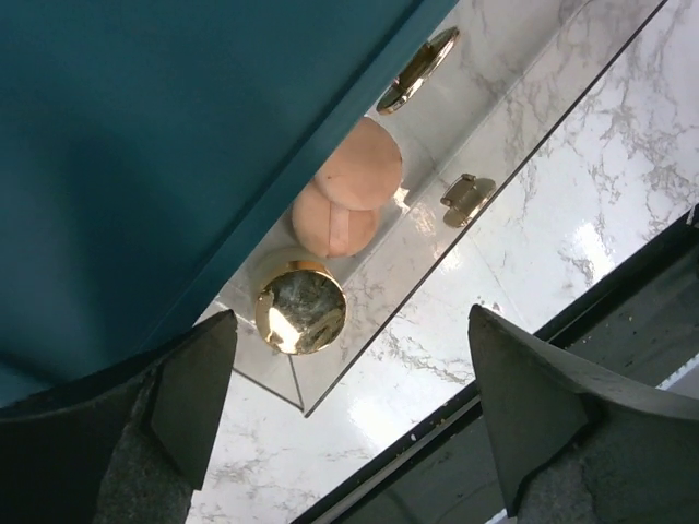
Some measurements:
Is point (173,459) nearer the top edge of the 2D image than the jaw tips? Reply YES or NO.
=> NO
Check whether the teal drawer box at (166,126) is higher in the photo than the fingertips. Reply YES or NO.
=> YES
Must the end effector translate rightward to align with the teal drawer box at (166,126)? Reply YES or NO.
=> NO
